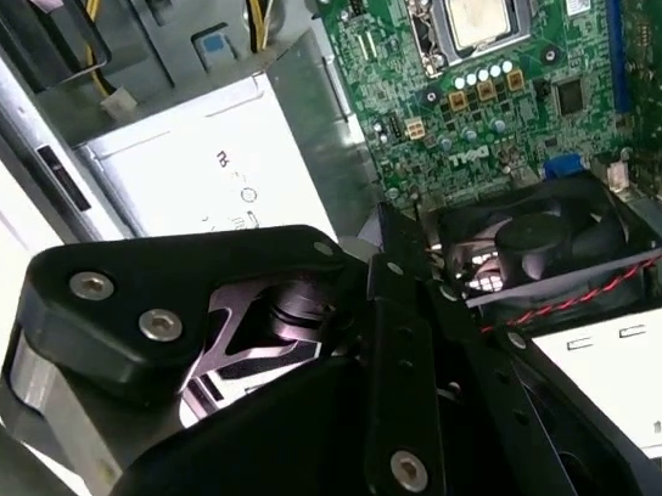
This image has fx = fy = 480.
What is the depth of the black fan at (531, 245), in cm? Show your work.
Physical size ≈ 9.4 cm
Opposite edges: (451, 274), (630, 210)
Size in pixels = √((630 - 451)² + (274 - 210)²) = 190 px
Distance = focal length · physical size / size in pixels = 480 · 9.4 / 190 = 23.7 cm
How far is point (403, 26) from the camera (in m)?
0.286
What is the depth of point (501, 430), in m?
0.081
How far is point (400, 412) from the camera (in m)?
0.074
